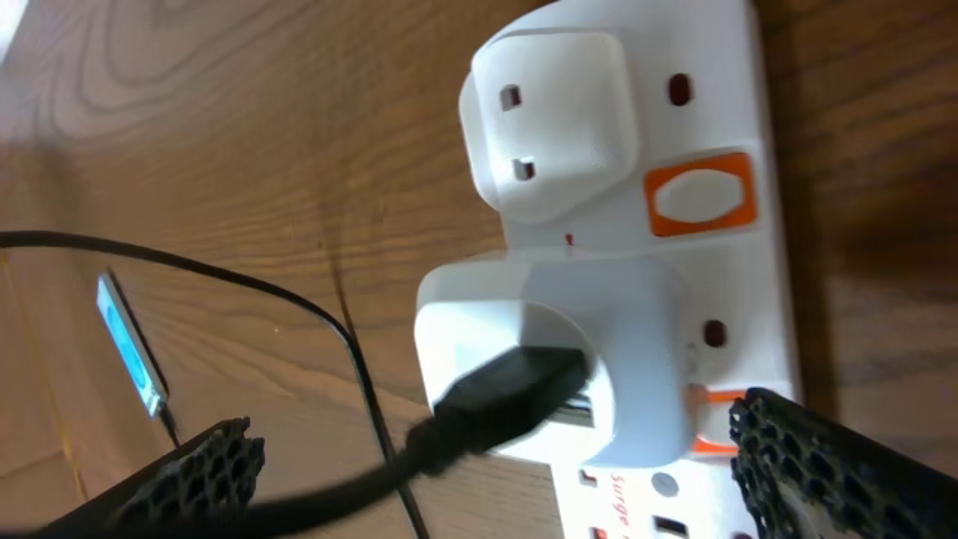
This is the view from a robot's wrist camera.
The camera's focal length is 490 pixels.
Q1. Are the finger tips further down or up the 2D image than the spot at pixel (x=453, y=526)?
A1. up

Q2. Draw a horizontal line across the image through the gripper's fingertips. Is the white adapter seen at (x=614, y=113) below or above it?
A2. above

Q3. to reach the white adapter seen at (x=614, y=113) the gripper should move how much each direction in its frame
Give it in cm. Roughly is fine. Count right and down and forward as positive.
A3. [3, -6, 4]

